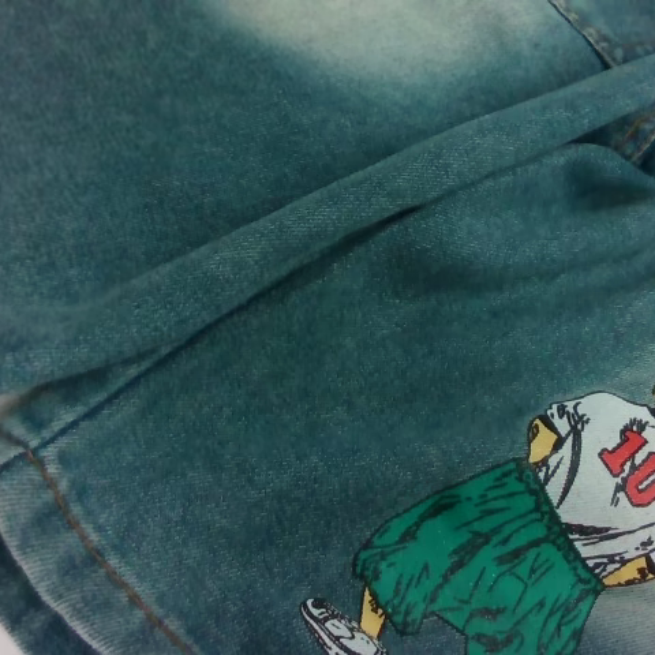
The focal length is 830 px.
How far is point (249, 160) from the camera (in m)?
0.256
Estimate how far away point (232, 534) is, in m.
0.214
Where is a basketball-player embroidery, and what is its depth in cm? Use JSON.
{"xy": [509, 556], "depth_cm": 23.9}
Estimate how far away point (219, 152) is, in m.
0.254
